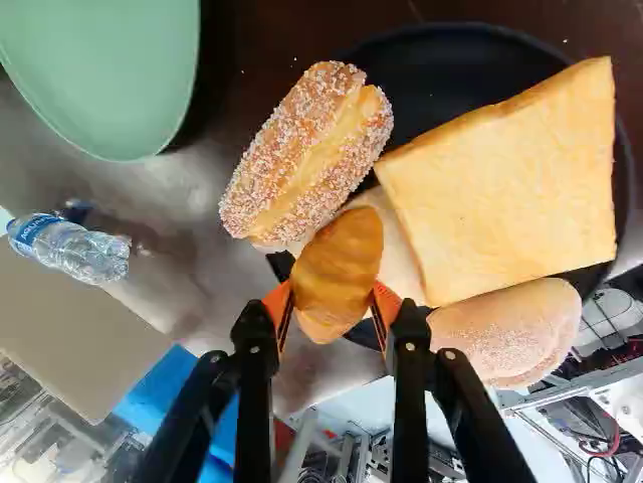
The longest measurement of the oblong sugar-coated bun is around 114 millimeters.
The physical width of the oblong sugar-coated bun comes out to 58 millimeters.
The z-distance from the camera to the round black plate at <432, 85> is 140 millimeters.
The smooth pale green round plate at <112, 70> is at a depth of 193 millimeters.
